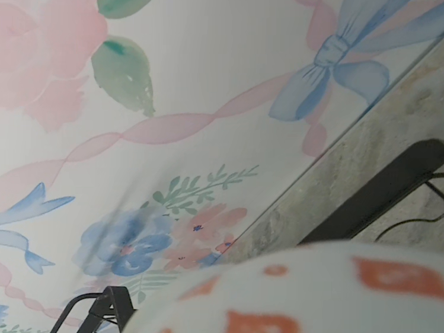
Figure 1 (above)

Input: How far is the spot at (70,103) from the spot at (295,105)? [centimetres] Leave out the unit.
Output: 23.2
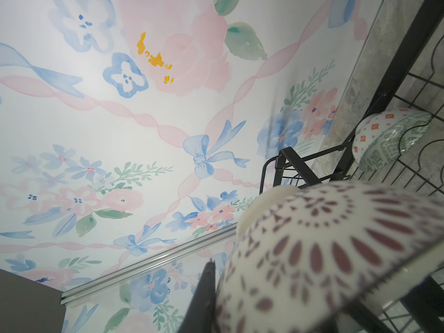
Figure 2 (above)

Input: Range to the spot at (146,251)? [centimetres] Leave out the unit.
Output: 67.3
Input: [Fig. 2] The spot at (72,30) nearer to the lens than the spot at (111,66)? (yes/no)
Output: Yes.
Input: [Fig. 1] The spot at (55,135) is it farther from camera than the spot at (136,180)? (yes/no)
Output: No.
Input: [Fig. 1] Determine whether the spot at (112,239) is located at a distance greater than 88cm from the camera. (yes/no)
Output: No.
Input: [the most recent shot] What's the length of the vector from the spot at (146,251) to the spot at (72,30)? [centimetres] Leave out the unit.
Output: 62.7
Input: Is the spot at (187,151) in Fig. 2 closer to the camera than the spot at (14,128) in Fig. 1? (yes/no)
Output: No.
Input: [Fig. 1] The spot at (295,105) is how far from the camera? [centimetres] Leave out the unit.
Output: 47.7
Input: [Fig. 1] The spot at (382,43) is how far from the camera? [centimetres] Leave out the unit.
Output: 46.5
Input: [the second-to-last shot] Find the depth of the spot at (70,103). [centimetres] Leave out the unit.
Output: 35.8
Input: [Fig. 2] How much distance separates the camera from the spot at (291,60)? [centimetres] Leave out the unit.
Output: 36.4
